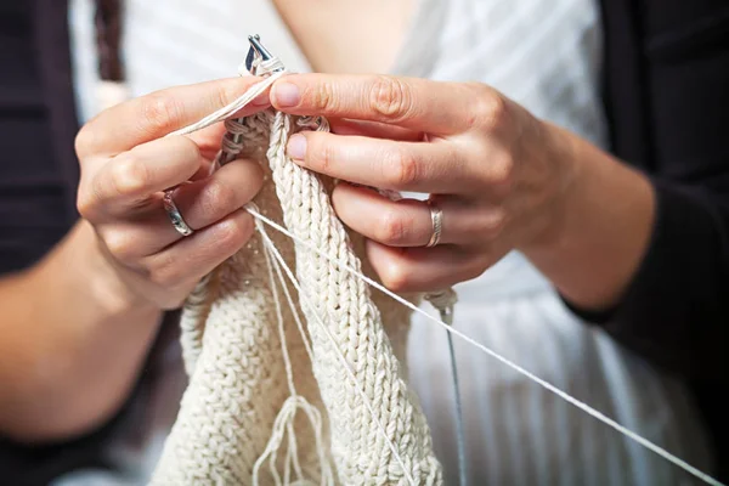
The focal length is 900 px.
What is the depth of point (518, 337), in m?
0.532
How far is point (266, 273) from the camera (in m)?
0.387
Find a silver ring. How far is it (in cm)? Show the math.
Location: (435, 224)
Endpoints: (434, 202), (434, 246)
Span in the image = 246 - 202 = 44 px
Real span: about 1.8 cm
Depth = focal length * real span / span in the image = 900 * 1.8 / 44 = 36.8 cm
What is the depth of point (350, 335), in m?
0.352
